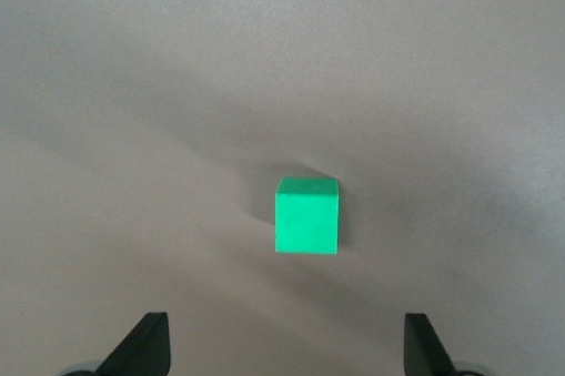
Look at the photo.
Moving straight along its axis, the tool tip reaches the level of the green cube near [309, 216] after 59 mm.
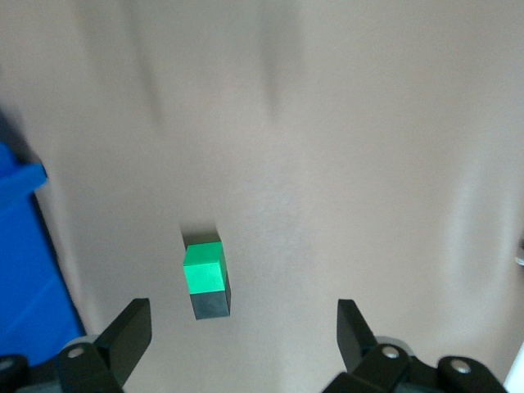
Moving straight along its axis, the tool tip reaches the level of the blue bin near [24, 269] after 100 mm.
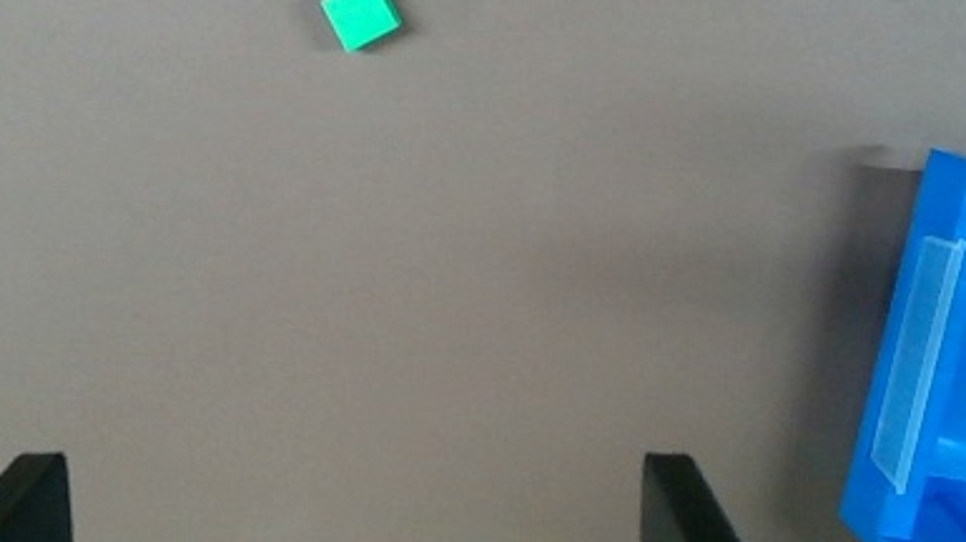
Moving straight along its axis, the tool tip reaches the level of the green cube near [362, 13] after 430 mm.
